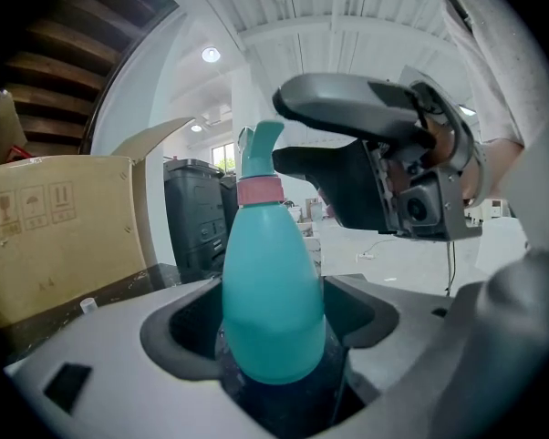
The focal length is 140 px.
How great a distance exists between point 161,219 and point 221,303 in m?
0.62

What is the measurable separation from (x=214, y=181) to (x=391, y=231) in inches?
44.64

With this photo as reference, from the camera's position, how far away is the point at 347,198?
0.372ft

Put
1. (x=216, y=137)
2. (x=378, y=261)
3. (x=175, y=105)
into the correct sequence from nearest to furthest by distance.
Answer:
1. (x=378, y=261)
2. (x=175, y=105)
3. (x=216, y=137)

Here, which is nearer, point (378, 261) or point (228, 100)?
point (378, 261)

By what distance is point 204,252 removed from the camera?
2.790ft

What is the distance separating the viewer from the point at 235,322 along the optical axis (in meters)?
0.09

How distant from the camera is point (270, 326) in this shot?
8.3 centimetres

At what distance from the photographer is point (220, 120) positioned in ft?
13.83

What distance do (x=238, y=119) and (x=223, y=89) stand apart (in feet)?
10.67

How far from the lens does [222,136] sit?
474.6 centimetres

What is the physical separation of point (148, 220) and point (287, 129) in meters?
3.61

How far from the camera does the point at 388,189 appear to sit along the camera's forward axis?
10.7 centimetres

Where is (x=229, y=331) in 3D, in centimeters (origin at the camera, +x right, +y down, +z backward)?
(-3.7, 9.6, -9.5)

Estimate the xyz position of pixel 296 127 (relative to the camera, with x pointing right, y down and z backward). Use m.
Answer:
(0.564, -2.276, -2.965)

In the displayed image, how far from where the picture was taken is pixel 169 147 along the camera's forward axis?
13.587 feet

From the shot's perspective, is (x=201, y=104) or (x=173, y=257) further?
(x=201, y=104)

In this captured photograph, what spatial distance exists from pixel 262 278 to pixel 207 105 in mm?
5354

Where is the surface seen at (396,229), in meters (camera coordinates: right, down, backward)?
(0.113, 0.010, -0.105)

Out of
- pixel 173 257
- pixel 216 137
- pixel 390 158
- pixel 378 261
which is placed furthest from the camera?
pixel 216 137

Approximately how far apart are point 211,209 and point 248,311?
3.240ft

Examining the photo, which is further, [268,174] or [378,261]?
[378,261]

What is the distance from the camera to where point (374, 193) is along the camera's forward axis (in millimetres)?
107
